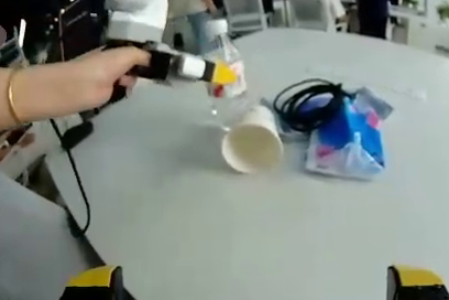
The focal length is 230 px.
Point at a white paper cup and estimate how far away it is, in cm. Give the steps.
Pixel: (249, 141)
Edge pixels: (234, 124), (277, 162)
Size in the image = √((277 - 234)² + (162 - 124)²) = 57 px
Actual size ≈ 7.1 cm
Depth = focal length · actual size / size in the image = 230 · 7.1 / 57 = 28.6 cm
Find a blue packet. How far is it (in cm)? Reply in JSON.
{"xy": [345, 142], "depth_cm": 25.8}
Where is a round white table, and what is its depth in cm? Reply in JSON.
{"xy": [424, 238], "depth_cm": 19.1}
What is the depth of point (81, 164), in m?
0.367
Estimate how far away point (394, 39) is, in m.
2.367
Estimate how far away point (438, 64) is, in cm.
58.9
